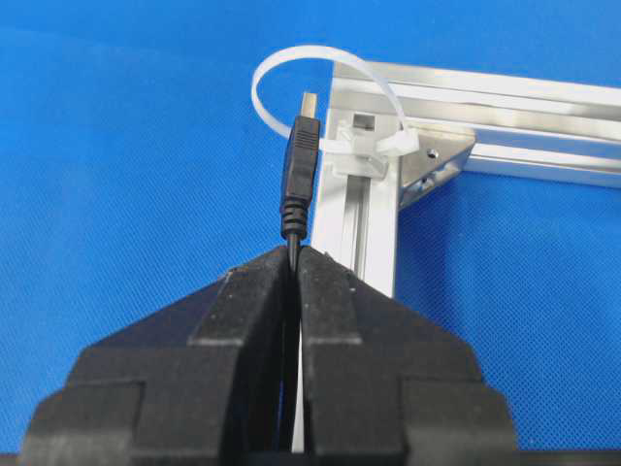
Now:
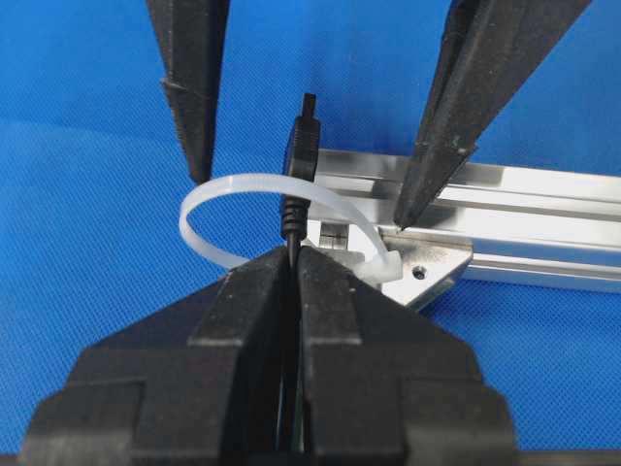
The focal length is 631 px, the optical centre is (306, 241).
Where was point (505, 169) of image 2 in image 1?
[507, 77]
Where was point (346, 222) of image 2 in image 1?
[374, 113]
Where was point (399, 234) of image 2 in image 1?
[417, 124]
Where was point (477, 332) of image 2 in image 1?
[479, 214]
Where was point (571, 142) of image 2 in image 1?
[569, 70]
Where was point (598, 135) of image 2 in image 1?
[592, 65]
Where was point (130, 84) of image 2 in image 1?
[189, 11]
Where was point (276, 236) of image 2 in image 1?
hidden
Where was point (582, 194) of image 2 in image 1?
[572, 98]
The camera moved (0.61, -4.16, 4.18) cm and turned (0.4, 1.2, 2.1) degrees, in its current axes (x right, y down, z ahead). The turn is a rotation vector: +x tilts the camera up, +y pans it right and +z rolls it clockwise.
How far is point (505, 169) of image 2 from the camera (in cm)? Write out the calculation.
In image 1: (507, 77)
Lens distortion: small
Corrected for the turn = (507, 77) rotated by (-0.4, -1.2, -2.1) degrees = (486, 76)
Disparity in y = 76 - 169 = -93 px
Pixels from centre = 76 - 241 = -165 px
Depth = (focal length * move down - pixels from centre * move ahead) / disparity = (631 * (-4.16) - (-165) * 4.18) / (-93) = (-2624.96 - (-689.7)) / (-93) = -1935.26 / (-93) = 20.8 cm
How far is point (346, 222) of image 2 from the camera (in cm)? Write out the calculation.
In image 1: (374, 113)
Lens distortion: small
Corrected for the turn = (374, 113) rotated by (-0.4, -1.2, -2.1) degrees = (356, 116)
Disparity in y = 116 - 222 = -106 px
Pixels from centre = 116 - 241 = -125 px
Depth = (focal length * move down - pixels from centre * move ahead) / disparity = (631 * (-4.16) - (-125) * 4.18) / (-106) = (-2624.96 - (-522.5)) / (-106) = -2102.46 / (-106) = 19.8 cm
